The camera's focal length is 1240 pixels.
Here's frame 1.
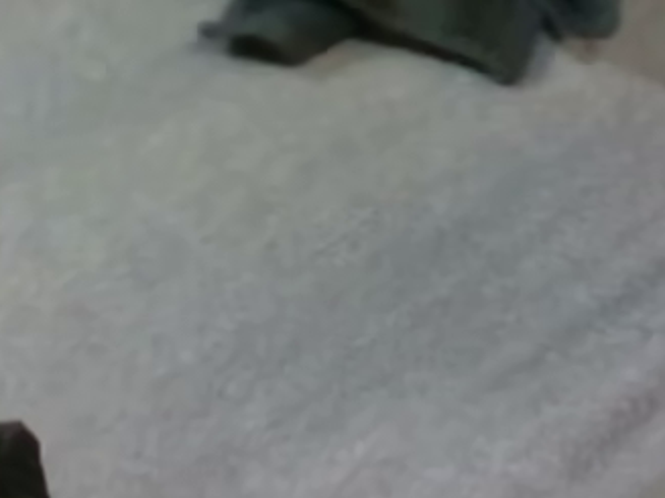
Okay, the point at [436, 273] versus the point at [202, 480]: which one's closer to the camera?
The point at [202, 480] is in front.
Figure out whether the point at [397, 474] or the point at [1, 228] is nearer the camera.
The point at [397, 474], I think.
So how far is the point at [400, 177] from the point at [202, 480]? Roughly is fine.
Roughly 0.17 m.
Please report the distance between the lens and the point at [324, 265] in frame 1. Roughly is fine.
Looks like 0.49 m.
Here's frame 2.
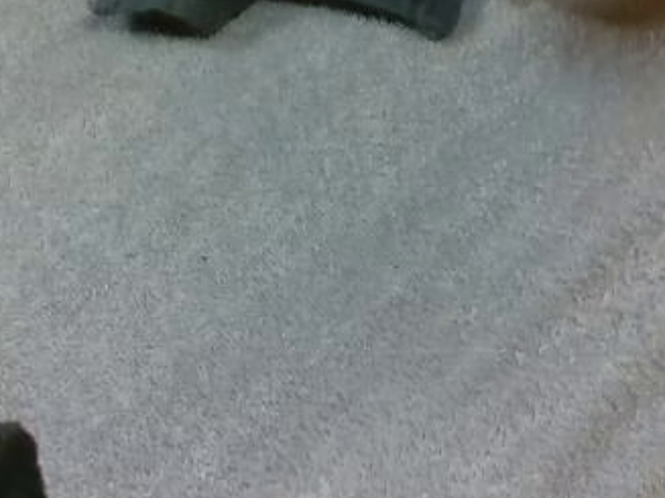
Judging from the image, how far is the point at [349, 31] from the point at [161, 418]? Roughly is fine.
About 0.20 m, straight-line.
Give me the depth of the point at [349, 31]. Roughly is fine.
Roughly 0.53 m.
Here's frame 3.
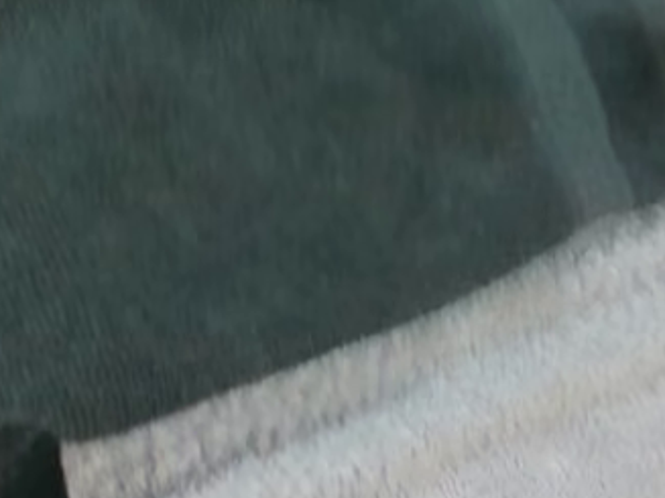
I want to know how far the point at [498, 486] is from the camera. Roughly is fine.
Its depth is about 0.35 m.
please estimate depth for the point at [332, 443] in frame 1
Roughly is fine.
The point at [332, 443] in frame 1 sits about 0.44 m away.
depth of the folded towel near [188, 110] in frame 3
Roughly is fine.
Depth: 0.33 m.
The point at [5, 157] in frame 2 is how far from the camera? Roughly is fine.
Around 0.47 m.
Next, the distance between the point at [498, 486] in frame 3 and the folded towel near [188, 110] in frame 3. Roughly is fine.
0.14 m
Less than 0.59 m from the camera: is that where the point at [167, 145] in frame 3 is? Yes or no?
yes
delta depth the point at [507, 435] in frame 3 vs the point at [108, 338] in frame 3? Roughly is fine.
My estimate is 0.06 m.
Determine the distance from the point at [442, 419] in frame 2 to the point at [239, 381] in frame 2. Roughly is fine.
They're about 0.07 m apart.
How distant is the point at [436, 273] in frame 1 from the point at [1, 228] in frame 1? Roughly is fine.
Close to 0.17 m.
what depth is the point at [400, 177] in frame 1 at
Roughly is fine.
The depth is 0.53 m.
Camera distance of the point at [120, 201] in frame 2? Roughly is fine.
0.46 m from the camera.
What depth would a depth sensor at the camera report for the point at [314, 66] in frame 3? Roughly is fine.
Its depth is about 0.35 m.
